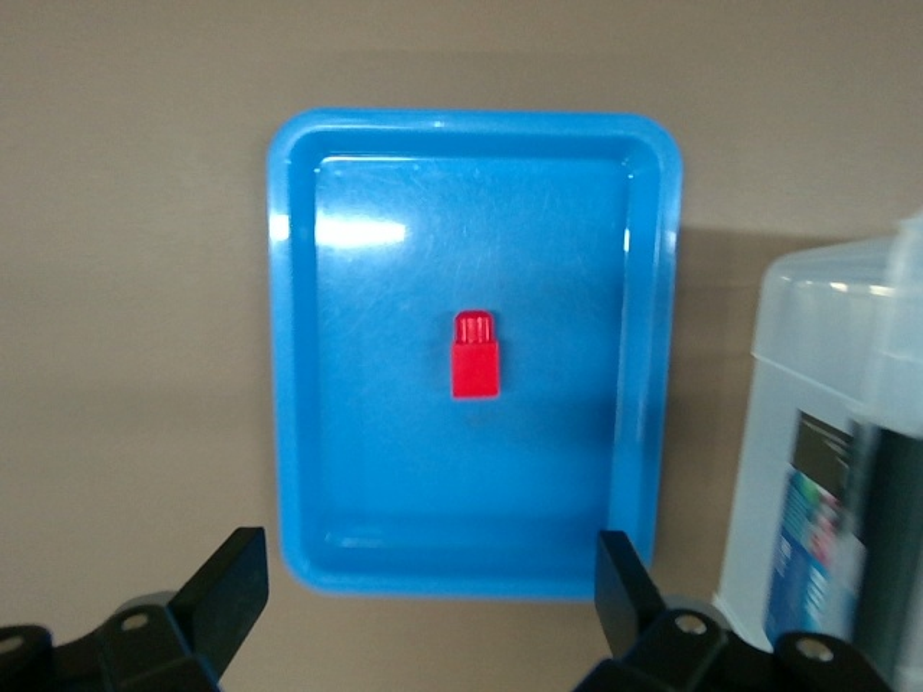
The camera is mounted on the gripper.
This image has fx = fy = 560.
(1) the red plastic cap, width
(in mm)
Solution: roughly 31 millimeters
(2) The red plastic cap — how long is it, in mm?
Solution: roughly 58 millimeters
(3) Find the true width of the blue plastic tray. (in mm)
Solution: roughly 266 millimeters
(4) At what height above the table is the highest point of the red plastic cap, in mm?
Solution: roughly 32 millimeters
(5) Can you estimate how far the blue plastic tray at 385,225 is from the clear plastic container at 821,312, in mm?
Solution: roughly 275 millimeters
